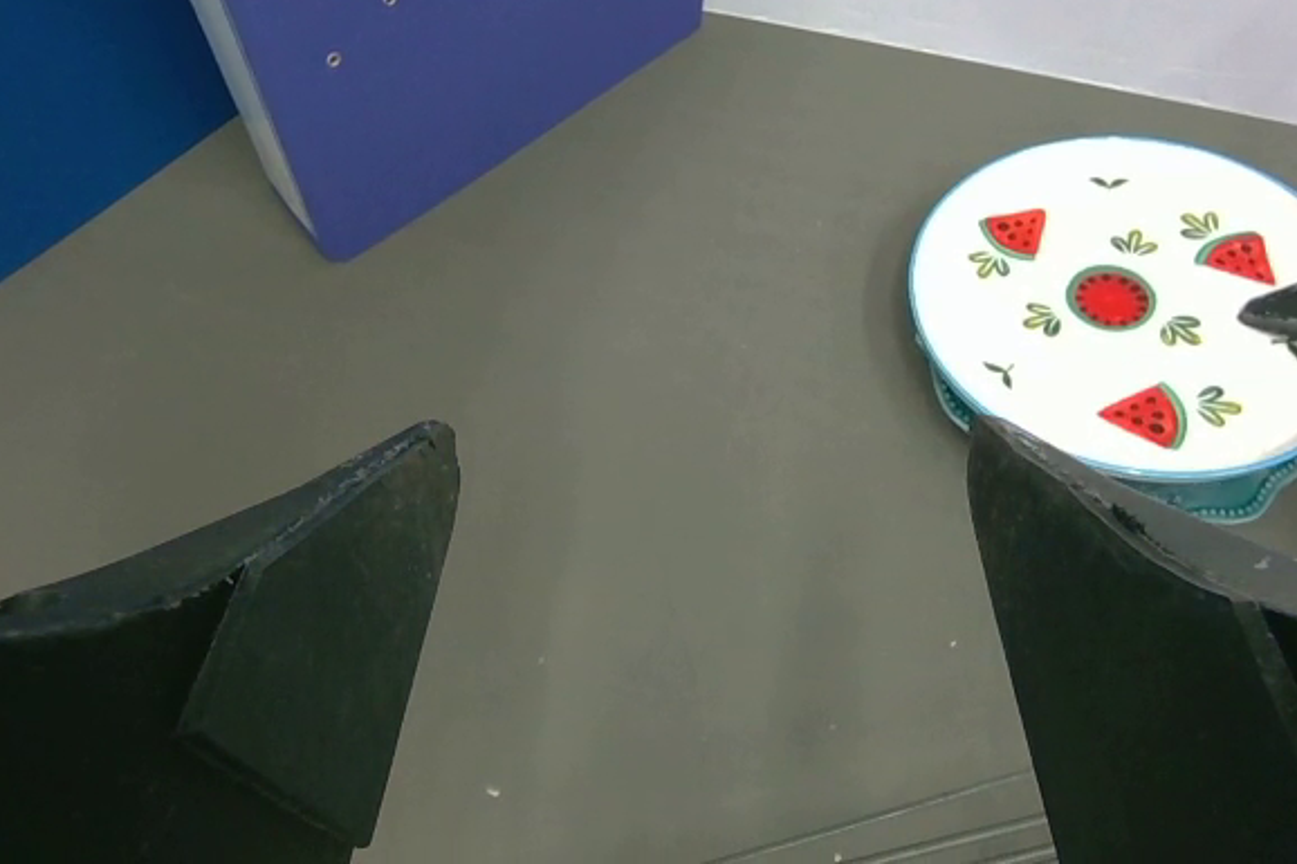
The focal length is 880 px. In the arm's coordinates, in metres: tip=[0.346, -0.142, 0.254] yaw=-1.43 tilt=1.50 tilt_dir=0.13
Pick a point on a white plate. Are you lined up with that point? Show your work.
White plate: pixel (1087, 270)
Going straight down, the gripper lands at: (628, 730)
Error right in the image ~ 0.215 m
Error up in the image ~ 0.209 m
Image right, in the arm's axes = (cos(yaw), sin(yaw)) = (cos(-1.43), sin(-1.43)) = (0.140, -0.990)
Image up, in the arm's axes = (-sin(yaw), cos(yaw)) = (0.990, 0.140)
Move = error right * image right + error up * image up = 0.215 * (0.140, -0.990) + 0.209 * (0.990, 0.140) = (0.237, -0.184) m
Target = tip + move = (0.346, -0.142) + (0.237, -0.184) = (0.583, -0.326) m
Length of the move = sqrt(0.237**2 + (-0.184)**2) = 0.300 m
Lined up (within 0.02 m)? 0.300 >= 0.02, so no
